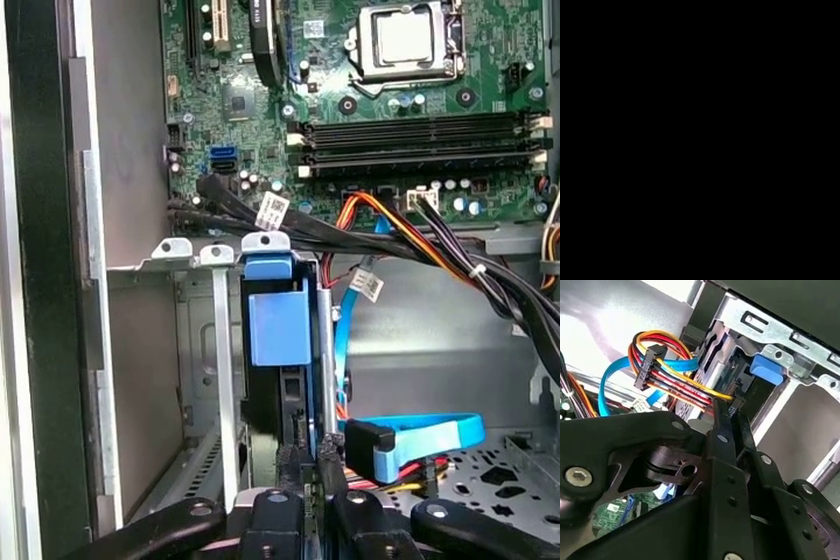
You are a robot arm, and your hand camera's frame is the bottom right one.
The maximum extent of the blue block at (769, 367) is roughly 1.8 centimeters.
